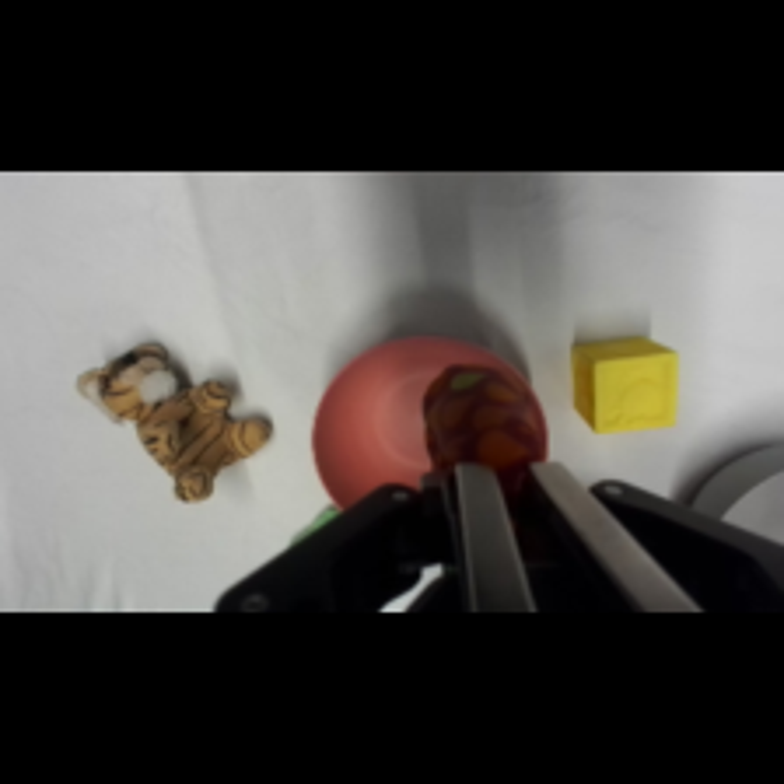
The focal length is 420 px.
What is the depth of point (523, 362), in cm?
34.9
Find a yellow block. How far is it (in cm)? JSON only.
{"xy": [624, 383], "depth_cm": 30.1}
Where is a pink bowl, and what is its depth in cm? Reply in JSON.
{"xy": [376, 428], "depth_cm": 36.8}
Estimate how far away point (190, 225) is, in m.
0.334
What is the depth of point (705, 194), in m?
0.301
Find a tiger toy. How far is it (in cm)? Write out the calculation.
Location: (176, 421)
Endpoints: (126, 353), (229, 464)
Apparent span = sqrt((229 - 126)^2 + (464 - 353)^2) = 151 px
Physical span: about 12.1 cm
Distance from the camera = focal length * physical span / apparent span = 420 * 12.1 / 151 = 33.7 cm
